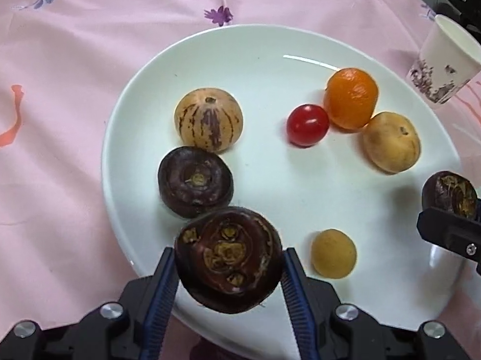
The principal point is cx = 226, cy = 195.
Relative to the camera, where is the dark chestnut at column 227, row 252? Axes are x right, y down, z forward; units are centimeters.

(0.0, 2.6, 10.2)

